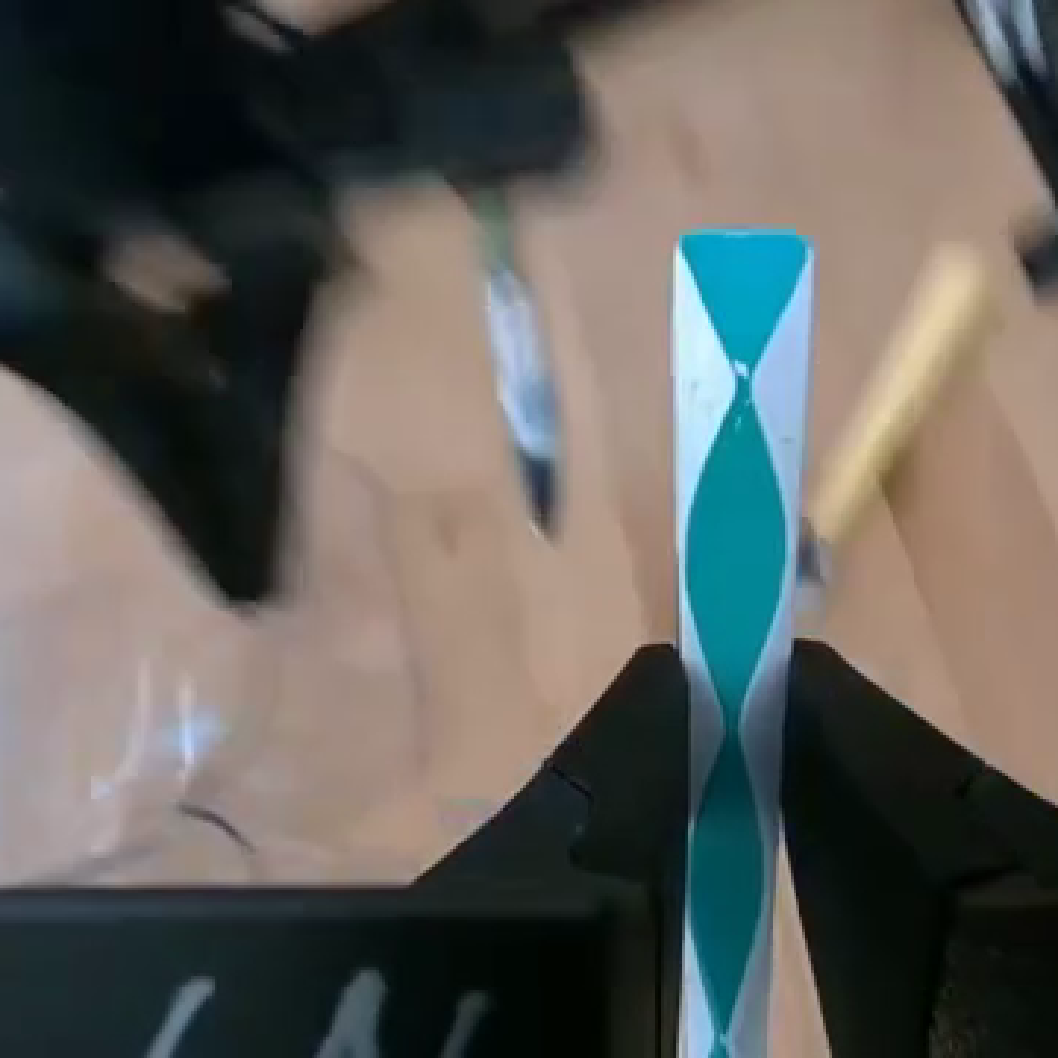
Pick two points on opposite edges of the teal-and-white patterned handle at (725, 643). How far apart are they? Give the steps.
True size ≈ 1.1 cm
Edge pixels: (680, 643), (792, 643)
Size in pixels = 792 − 680 = 112 px
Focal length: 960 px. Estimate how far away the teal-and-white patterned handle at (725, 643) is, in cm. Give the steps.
Depth = focal length × true size / size in pixels = 960 × 1.1 / 112 = 9.4 cm
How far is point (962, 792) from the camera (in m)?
0.070
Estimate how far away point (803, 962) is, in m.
0.291
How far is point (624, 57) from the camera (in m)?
0.454
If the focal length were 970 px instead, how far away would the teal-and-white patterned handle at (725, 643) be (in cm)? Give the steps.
Depth = focal length × true size / size in pixels = 970 × 1.1 / 112 = 9.5 cm
